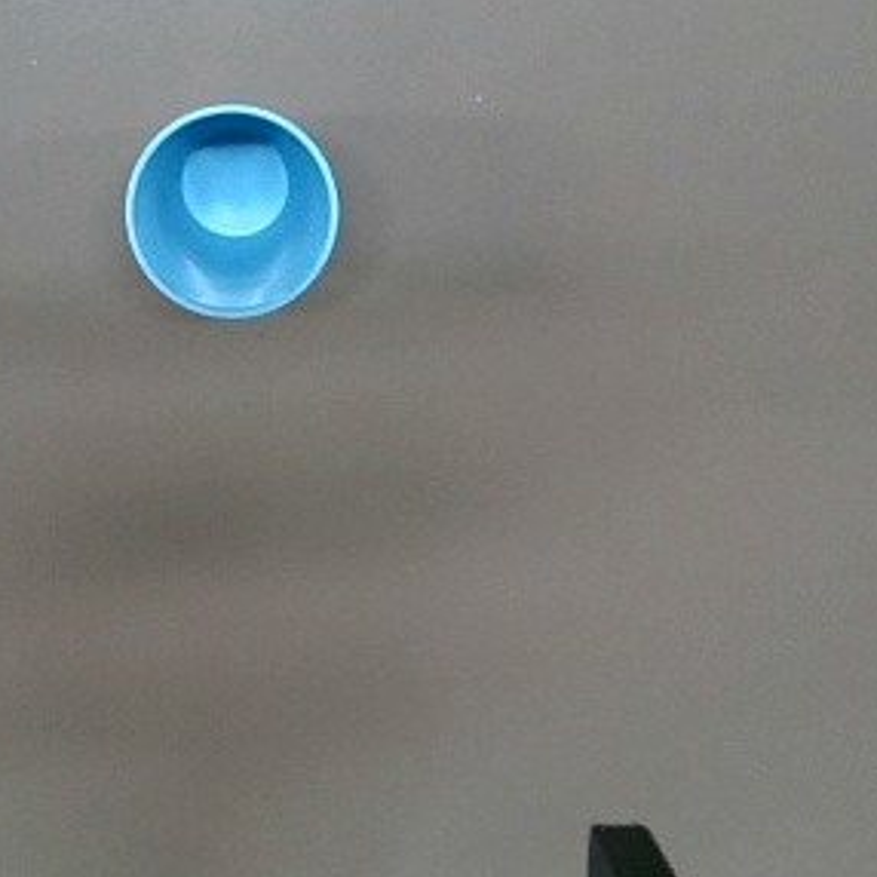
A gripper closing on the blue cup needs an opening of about 9 cm.
